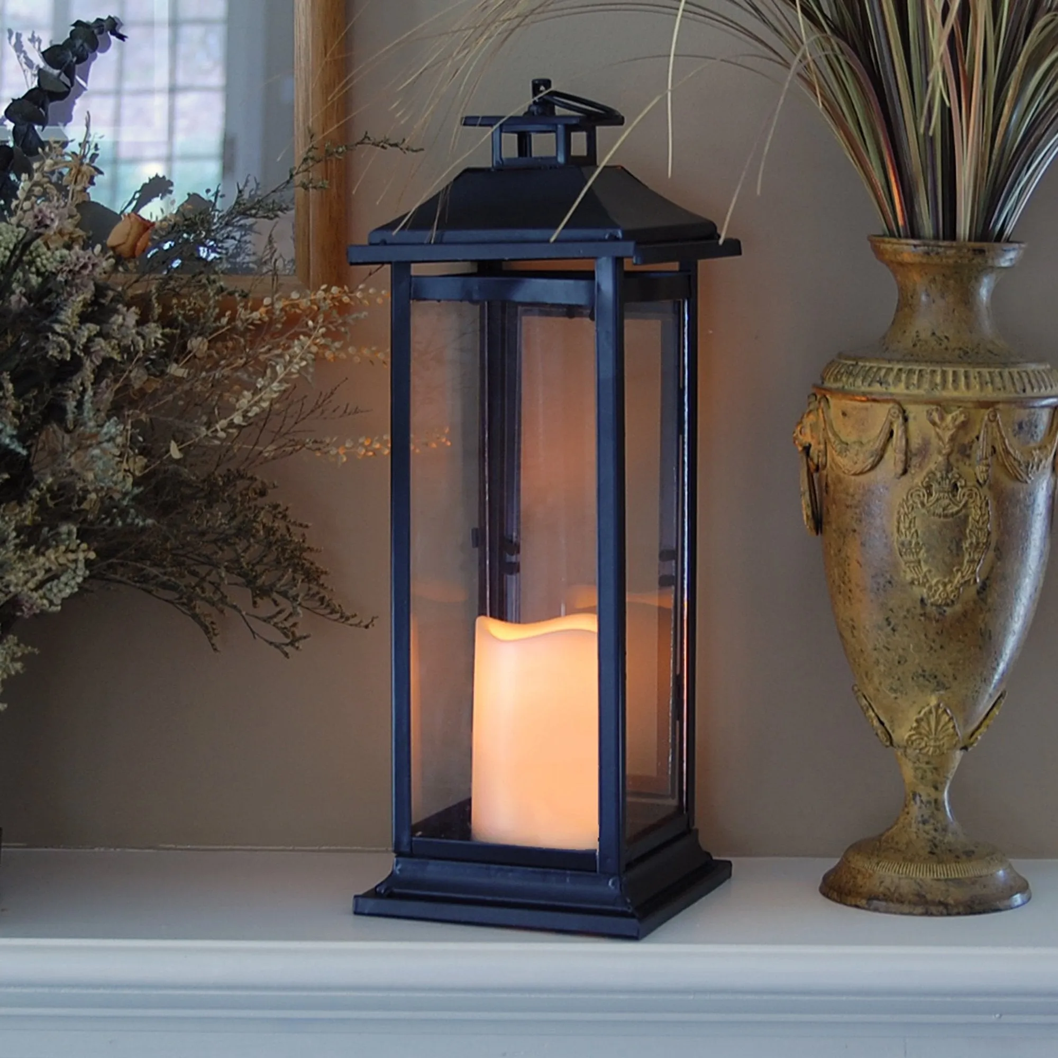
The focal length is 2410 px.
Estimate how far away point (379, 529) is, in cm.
137.4
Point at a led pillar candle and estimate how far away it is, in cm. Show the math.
Pixel: (536, 732)
Opposite edges: (534, 844), (538, 622)
Size in pixels = √((538 − 534)² + (844 − 622)²) = 222 px
Actual size ≈ 11.4 cm
Distance from the camera = focal length × actual size / size in pixels = 2410 × 11.4 / 222 = 123.8 cm
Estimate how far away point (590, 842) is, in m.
1.233
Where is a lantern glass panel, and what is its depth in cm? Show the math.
Pixel: (503, 576)
Opposite edges: (499, 306), (499, 856)
Size in pixels = 856 − 306 = 550 px
Actual size ≈ 28.2 cm
Distance from the camera = focal length × actual size / size in pixels = 2410 × 28.2 / 550 = 123.6 cm
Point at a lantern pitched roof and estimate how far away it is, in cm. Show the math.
Pixel: (545, 199)
Opposite edges: (351, 246), (735, 240)
Size in pixels = √((735 − 351)² + (246 − 240)²) = 384 px
Actual size ≈ 19.2 cm
Distance from the camera = focal length × actual size / size in pixels = 2410 × 19.2 / 384 = 120.5 cm
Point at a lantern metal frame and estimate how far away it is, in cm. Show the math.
Pixel: (608, 291)
Opposite edges: (545, 81), (551, 926)
Size in pixels = √((551 − 545)² + (926 − 81)²) = 845 px
Actual size ≈ 43.0 cm
Distance from the camera = focal length × actual size / size in pixels = 2410 × 43.0 / 845 = 122.6 cm
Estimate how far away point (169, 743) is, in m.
1.398
